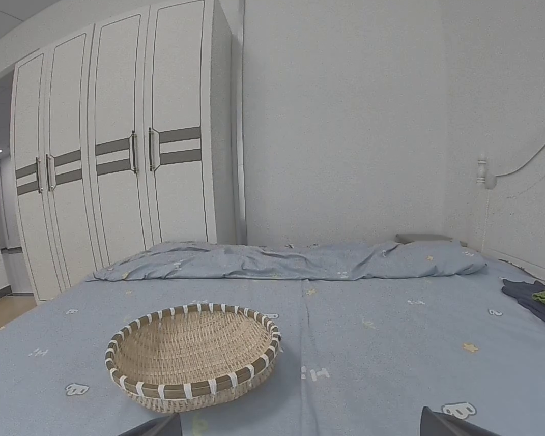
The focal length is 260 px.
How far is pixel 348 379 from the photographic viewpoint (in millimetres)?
346

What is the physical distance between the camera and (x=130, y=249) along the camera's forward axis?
1513 mm

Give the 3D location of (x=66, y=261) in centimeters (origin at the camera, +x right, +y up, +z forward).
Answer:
(-141.4, -21.7, 155.8)

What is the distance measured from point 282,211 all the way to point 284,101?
797 mm

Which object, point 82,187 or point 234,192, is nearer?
point 82,187

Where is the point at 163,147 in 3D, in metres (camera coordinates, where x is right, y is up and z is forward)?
(-0.597, 0.402, 1.446)

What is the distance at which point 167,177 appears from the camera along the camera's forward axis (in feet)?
4.784

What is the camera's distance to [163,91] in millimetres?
1422

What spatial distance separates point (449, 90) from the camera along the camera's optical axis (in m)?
1.715

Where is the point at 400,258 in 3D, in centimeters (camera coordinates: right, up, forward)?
(48.7, -13.7, 92.6)

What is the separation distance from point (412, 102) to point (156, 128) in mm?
1741

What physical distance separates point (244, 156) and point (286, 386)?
69.19 inches

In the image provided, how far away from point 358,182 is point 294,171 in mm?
470

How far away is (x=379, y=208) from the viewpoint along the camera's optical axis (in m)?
1.889

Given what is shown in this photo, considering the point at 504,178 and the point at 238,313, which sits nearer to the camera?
the point at 238,313

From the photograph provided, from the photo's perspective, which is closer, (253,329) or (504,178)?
(253,329)

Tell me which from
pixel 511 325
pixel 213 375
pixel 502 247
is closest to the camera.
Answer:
pixel 213 375

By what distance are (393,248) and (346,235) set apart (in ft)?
2.905

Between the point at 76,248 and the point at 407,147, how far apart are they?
2.395 meters

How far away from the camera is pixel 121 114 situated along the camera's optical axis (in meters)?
1.446

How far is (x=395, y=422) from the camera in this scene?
246 mm

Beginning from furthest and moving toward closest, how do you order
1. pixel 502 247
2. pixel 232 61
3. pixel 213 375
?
pixel 232 61 > pixel 502 247 > pixel 213 375

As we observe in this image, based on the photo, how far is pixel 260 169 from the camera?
76.43 inches
